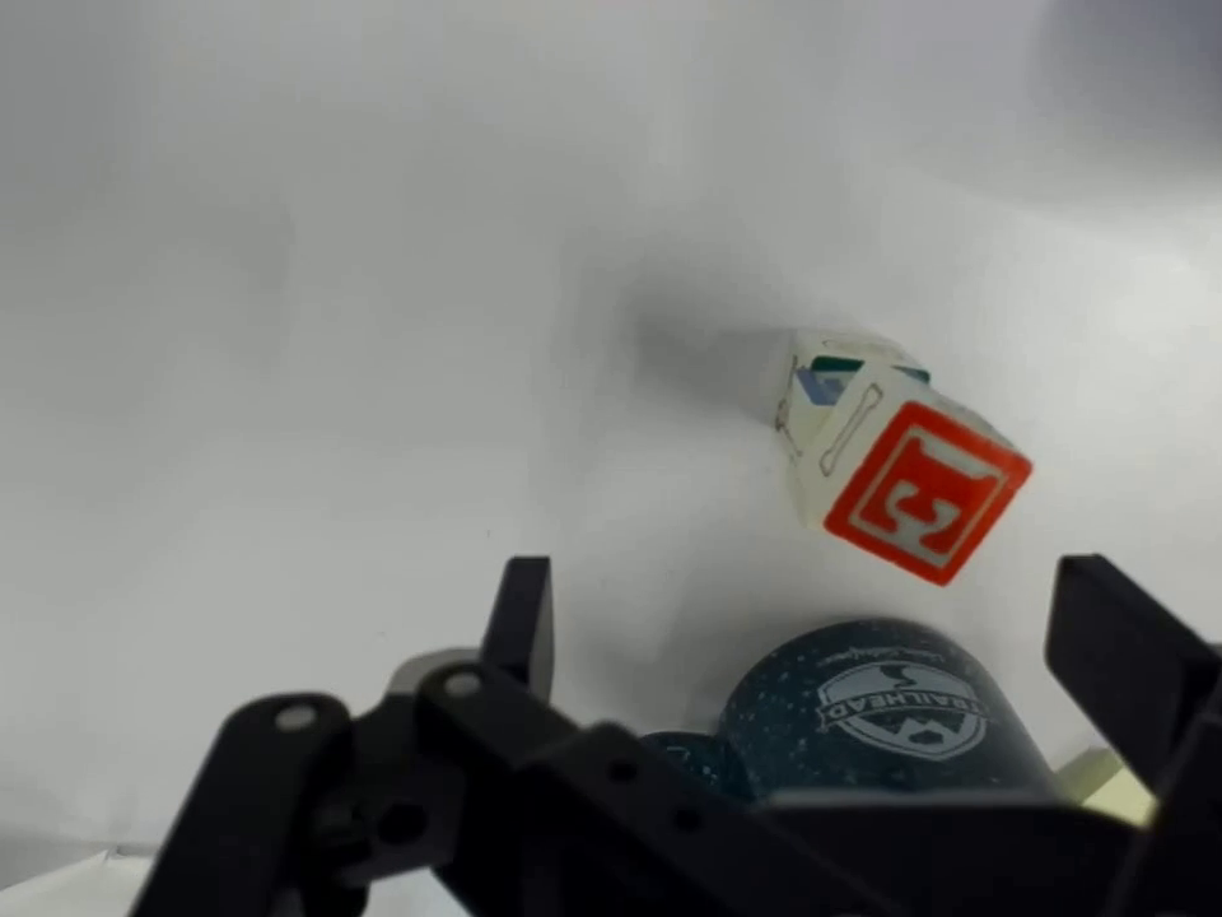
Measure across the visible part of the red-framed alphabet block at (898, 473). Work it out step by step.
True span ~ 4.0 cm
Edge pixels: (820, 421), (987, 533)
Apparent span = sqrt((987 - 820)**2 + (533 - 421)**2) = 201 px
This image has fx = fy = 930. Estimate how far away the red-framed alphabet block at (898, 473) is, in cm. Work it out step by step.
Distance from the camera = focal length * true span / apparent span = 930 * 4.0 / 201 = 18.5 cm
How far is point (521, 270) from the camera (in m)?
0.250
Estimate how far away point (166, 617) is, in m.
0.289
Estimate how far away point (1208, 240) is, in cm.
25.0
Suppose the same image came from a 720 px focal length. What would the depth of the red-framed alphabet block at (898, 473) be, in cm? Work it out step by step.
Distance from the camera = focal length * true span / apparent span = 720 * 4.0 / 201 = 14.3 cm
